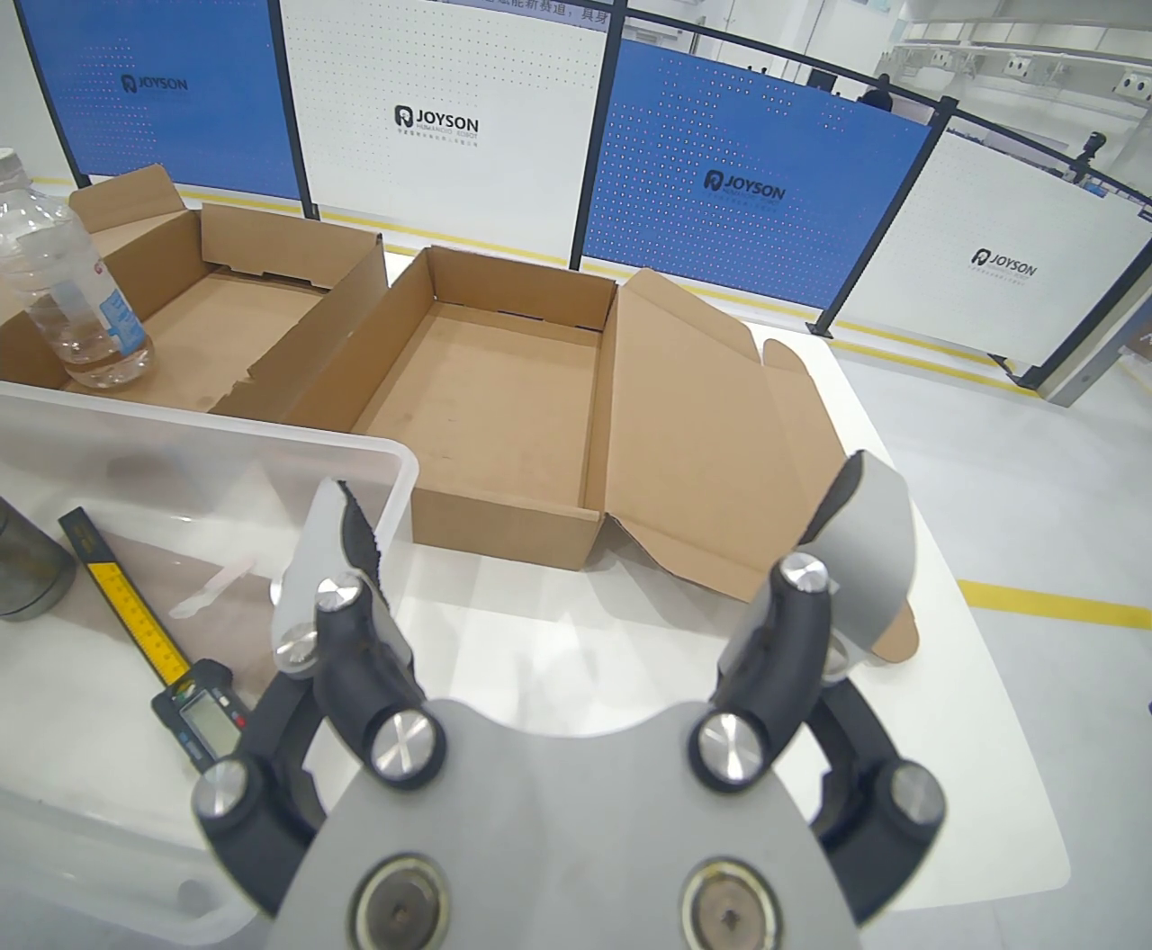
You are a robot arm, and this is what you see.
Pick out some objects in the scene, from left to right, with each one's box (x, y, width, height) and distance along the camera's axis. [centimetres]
- open cardboard box: [0, 166, 387, 245]; 45.0 cm
- open cardboard box: [213, 246, 632, 354]; 41.1 cm
- white partition panel: [282, 0, 323, 264]; 194.8 cm
- blue partition panel: [584, 40, 344, 268]; 197.4 cm
- white partition panel: [842, 134, 310, 230]; 198.0 cm

